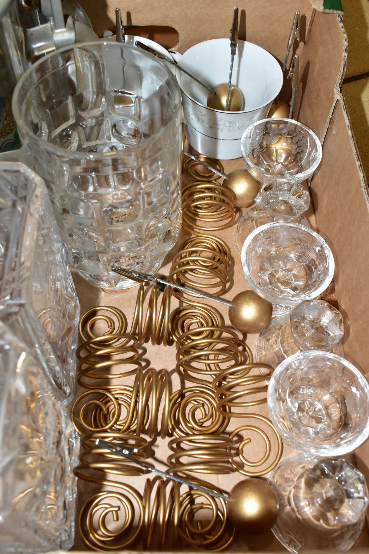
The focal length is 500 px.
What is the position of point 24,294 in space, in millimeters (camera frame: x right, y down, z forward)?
(-92, 10, 287)

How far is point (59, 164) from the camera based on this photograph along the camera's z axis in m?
0.35

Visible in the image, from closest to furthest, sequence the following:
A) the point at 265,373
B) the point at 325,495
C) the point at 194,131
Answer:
the point at 325,495
the point at 265,373
the point at 194,131

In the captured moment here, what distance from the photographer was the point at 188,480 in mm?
375

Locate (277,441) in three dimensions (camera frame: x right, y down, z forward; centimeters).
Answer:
(8, 14, 41)

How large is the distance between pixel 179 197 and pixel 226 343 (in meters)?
0.14

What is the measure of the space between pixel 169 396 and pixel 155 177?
0.17 m

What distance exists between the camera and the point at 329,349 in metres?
0.42

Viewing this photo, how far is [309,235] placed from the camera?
0.47 m

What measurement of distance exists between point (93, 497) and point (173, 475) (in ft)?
0.20

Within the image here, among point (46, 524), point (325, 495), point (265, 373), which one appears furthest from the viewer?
point (265, 373)

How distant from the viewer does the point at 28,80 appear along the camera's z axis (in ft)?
1.27

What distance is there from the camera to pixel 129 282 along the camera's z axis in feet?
1.56

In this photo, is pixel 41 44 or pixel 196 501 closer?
pixel 196 501

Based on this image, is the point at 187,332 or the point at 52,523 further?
the point at 187,332

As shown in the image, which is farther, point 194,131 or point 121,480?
point 194,131

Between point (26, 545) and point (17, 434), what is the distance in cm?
8

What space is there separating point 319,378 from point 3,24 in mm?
390

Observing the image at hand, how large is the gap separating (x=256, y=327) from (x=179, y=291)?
0.28ft

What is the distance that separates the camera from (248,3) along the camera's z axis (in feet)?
1.82

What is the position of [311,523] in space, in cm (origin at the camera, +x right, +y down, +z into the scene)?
(9, 18, 37)

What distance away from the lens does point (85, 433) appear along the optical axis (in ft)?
1.34

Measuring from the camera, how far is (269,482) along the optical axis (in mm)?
395
